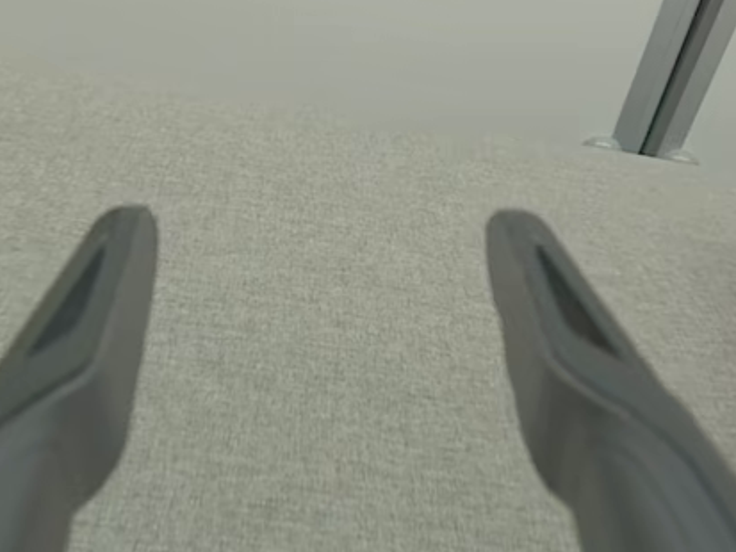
Q1. What is the distance between the camera and the surface at 95,164 in centimeters? Format: JSON
A1. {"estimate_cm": 34}

Q2. Looking at this photo, what's the depth of the surface at 353,273 in centimeters? Format: JSON
A2. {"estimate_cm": 31}

Q3. Quick check: how far is the surface at 364,232 from the surface at 95,164 in centimeters? Format: JSON
A3. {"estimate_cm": 11}

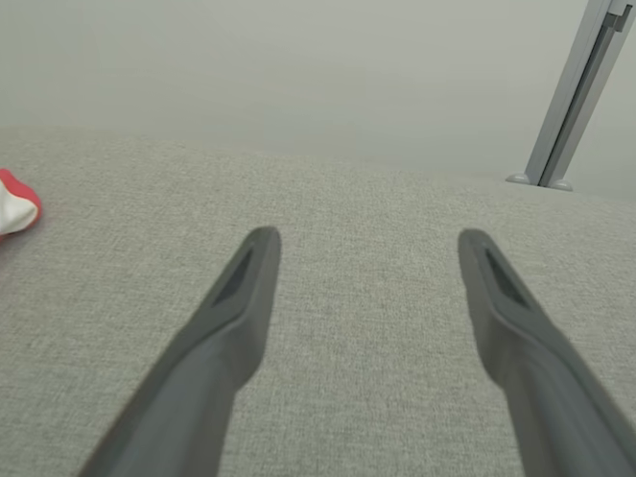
Q4. What is the distance between the camera and the surface at 144,34 in centimeters? Format: JSON
A4. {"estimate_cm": 65}

Q5. Looking at this photo, what's the depth of the surface at 616,91 in centimeters? Format: JSON
A5. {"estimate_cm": 60}

Q6. Quick check: how far is the surface at 142,8 from the surface at 125,272 in centimeters? Format: JSON
A6. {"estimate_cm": 50}

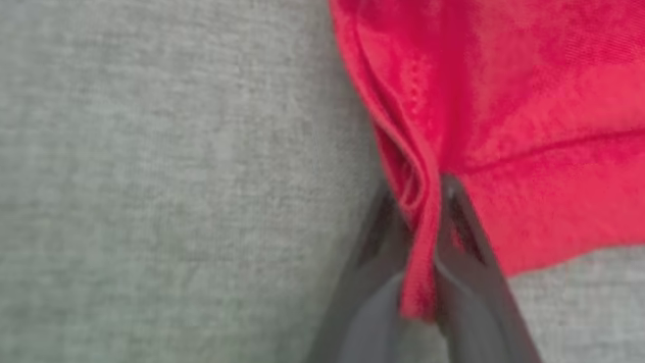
Q7. What is the distance between the camera and the surface at 184,282 in centimeters? Format: JSON
A7. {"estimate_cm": 9}

Q8. Looking at this photo, what's the depth of the surface at 303,47 in centimeters? Format: JSON
A8. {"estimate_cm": 10}

Q9. Quick check: how far is the surface at 184,282 from the surface at 78,359 in centimeters? Format: JSON
A9. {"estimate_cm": 2}

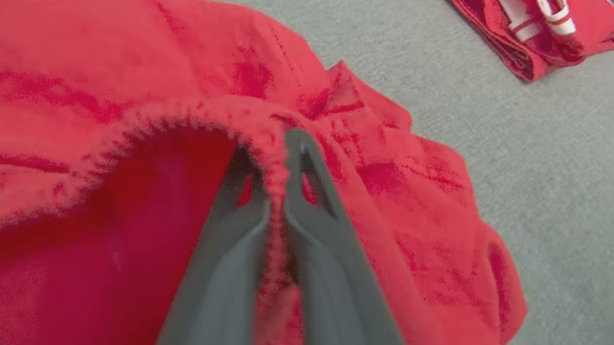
Q10. What is the distance between the camera and the surface at 601,312 in centimeters? Format: JSON
A10. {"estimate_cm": 26}

Q11. Looking at this photo, what's the depth of the surface at 282,40 in centimeters? Format: JSON
A11. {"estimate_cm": 21}

Q12. Quick check: how far is the surface at 586,286 from the surface at 282,40 in centimeters? Format: JSON
A12. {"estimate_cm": 21}

